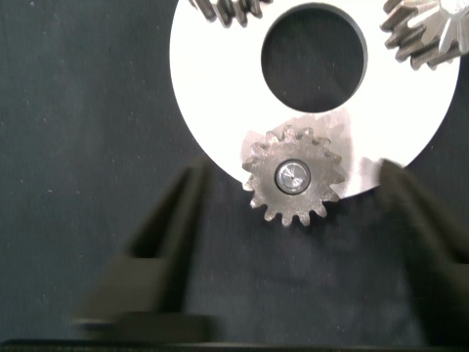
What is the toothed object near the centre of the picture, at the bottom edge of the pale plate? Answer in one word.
Gear
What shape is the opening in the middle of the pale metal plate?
Round, like a circle
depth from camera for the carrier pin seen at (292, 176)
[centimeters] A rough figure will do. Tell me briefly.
Estimated at 13 centimeters.
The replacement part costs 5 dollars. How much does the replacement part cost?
The replacement part costs 5 dollars.
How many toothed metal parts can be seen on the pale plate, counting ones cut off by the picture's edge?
Three
